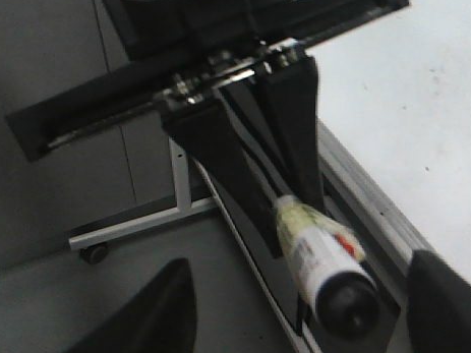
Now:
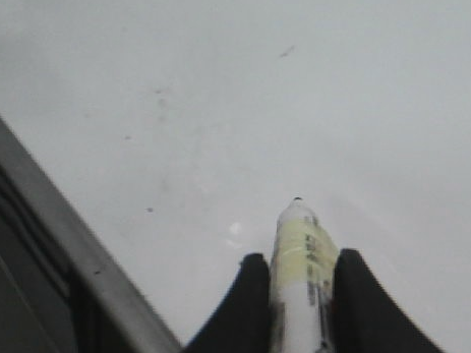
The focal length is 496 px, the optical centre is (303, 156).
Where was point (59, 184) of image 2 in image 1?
[344, 143]
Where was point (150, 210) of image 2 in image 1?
[427, 168]
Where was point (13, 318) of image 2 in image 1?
[212, 271]
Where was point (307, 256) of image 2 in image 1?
moved
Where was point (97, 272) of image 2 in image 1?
[381, 213]
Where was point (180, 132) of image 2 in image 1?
[455, 105]
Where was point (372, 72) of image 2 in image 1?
out of view
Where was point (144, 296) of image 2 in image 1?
[423, 236]
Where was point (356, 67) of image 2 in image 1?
out of view
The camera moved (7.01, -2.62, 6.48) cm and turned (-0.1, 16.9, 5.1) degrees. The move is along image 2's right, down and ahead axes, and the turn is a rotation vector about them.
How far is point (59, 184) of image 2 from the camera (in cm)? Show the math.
In image 1: (344, 143)
Lens distortion: small
With the camera's turn undone = (344, 143) rotated by (0.1, -16.9, -5.1) degrees = (195, 145)
Parallax in x = 195 - 59 = 136 px
Pixels from centre = 195 - 303 = -108 px
Depth = (focal length * move right - pixels from centre * move ahead) / parallax = (496 * 7.01 - (-108) * 6.48) / 136 = (3476.96 - (-699.84)) / 136 = 4176.8 / 136 = 30.7 cm
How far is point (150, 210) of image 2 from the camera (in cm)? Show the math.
In image 1: (427, 168)
Lens distortion: small
With the camera's turn undone = (427, 168) rotated by (0.1, -16.9, -5.1) degrees = (279, 162)
Parallax in x = 279 - 150 = 129 px
Pixels from centre = 279 - 303 = -24 px
Depth = (focal length * move right - pixels from centre * move ahead) / parallax = (496 * 7.01 - (-24) * 6.48) / 129 = (3476.96 - (-155.52)) / 129 = 3632.48 / 129 = 28.2 cm
